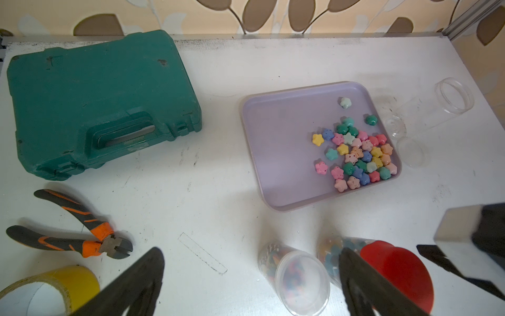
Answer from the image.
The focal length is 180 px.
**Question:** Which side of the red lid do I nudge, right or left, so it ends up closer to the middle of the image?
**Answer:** Right.

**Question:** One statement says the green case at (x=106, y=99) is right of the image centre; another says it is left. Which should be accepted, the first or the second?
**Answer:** The second.

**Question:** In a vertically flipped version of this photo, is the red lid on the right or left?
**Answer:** Right.

